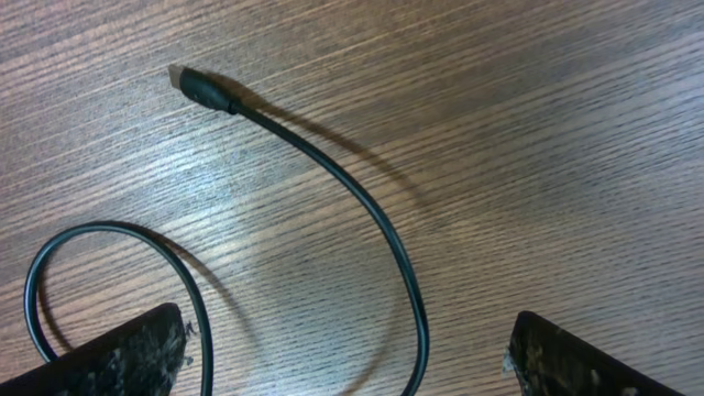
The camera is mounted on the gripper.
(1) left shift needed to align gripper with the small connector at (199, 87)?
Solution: yes
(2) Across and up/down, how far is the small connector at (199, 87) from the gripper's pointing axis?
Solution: 5.0 centimetres to the left, 5.4 centimetres up.
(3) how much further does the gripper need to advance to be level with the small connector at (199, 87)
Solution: 5.0 centimetres.
